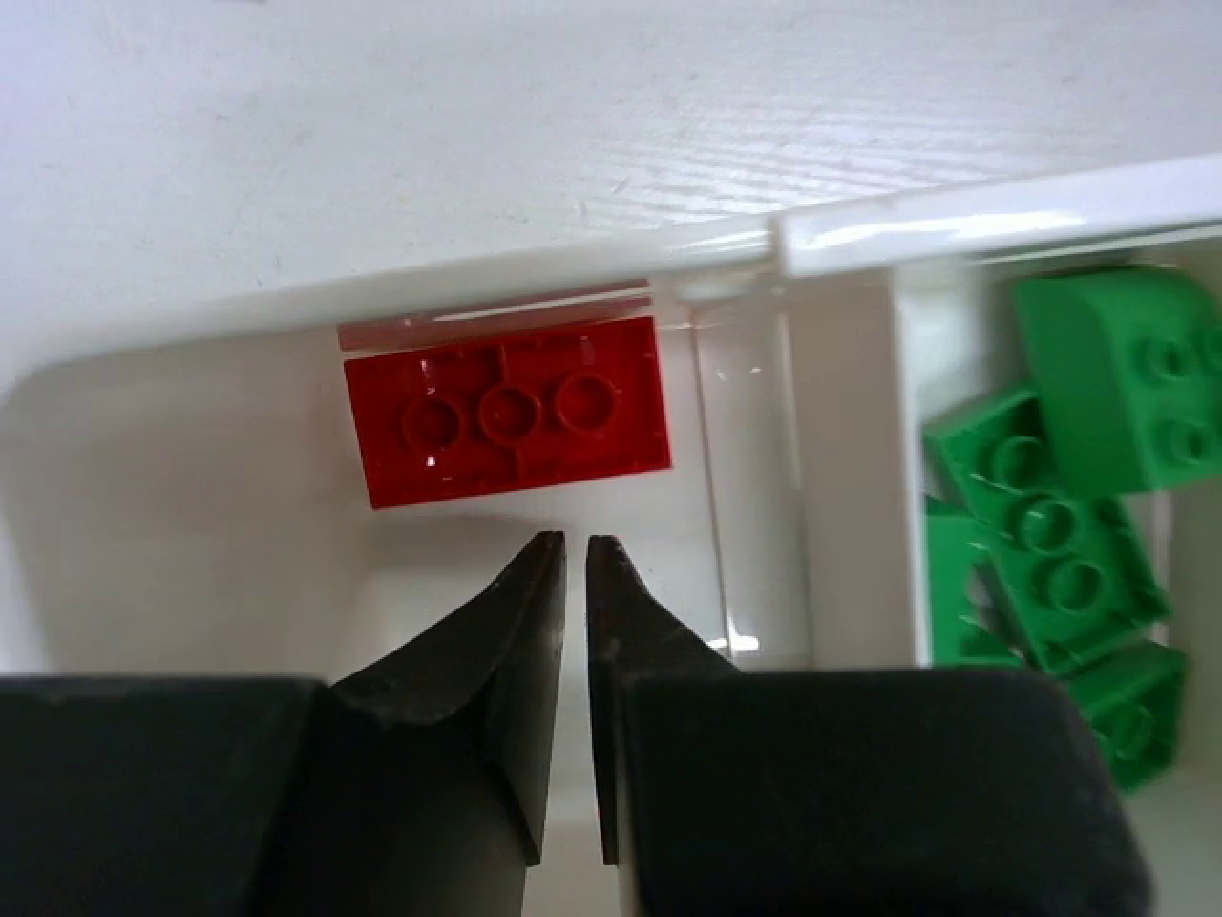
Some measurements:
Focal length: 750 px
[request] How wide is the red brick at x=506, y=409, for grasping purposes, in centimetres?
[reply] 3 cm.
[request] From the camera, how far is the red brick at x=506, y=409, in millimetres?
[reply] 149 mm.
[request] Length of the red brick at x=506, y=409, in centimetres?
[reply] 6 cm.
